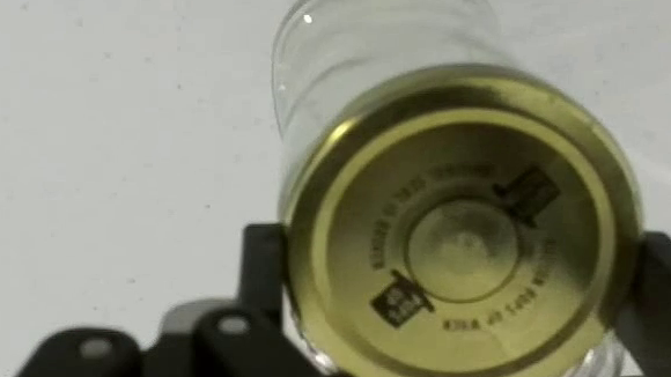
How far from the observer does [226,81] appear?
32.7cm

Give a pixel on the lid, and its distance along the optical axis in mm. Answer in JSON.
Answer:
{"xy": [464, 244], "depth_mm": 154}

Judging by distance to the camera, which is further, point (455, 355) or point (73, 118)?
point (73, 118)

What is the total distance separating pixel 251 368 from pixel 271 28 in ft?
0.74

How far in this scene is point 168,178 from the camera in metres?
0.35

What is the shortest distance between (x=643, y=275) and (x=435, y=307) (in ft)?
0.12

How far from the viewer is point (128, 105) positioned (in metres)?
0.33

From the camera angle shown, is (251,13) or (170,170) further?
(170,170)

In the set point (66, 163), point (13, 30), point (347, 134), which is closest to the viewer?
point (347, 134)

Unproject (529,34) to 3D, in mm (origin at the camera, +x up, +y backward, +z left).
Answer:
(59, -327, -74)

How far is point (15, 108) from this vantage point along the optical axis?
1.068ft

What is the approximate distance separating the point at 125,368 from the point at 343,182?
0.06 m

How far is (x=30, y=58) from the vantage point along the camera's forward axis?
0.32 meters

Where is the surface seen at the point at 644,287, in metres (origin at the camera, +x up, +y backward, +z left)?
(-0.018, -0.155, -0.055)

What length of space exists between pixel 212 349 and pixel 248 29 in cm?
22.0

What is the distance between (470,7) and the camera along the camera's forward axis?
30.8 cm

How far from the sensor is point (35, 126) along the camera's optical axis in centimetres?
33.0

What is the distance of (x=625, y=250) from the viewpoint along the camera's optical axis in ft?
0.51
